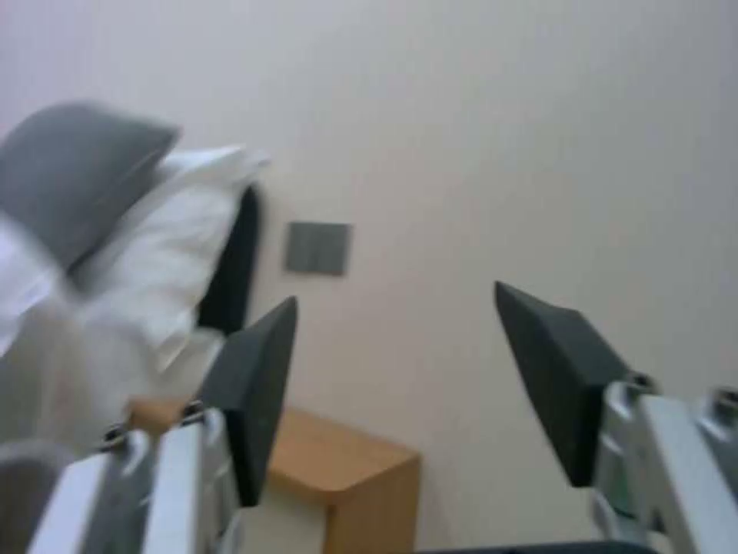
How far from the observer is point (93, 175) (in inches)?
28.77

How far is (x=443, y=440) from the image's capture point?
699mm

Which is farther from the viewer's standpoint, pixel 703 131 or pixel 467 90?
pixel 467 90

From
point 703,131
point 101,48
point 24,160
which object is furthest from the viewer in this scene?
point 101,48

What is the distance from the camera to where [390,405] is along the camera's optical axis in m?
0.755

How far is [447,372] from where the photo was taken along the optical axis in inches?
28.13

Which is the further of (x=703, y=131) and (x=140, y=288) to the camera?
(x=140, y=288)

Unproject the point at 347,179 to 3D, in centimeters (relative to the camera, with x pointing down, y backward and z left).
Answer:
(-17.5, -88.0, 5.0)

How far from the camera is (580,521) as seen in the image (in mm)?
588

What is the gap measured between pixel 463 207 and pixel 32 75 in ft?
6.454

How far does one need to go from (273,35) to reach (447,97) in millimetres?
558

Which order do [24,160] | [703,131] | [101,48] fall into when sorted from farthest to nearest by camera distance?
[101,48], [24,160], [703,131]

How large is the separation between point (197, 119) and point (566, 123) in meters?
1.017

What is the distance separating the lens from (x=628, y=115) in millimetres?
645

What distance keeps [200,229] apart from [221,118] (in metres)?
0.393

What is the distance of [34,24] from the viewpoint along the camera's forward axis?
175.0 cm

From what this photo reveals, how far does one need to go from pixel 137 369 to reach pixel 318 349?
0.352 m

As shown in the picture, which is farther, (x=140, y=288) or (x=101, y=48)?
(x=101, y=48)

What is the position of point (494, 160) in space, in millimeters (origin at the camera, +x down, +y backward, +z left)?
(-176, -737, -249)

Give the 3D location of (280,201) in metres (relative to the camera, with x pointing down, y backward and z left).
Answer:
(-0.149, -0.956, 0.225)

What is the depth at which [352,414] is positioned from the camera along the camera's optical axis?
30.92 inches

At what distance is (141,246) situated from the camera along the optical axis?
2.500ft

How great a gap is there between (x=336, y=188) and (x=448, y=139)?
27.3 cm
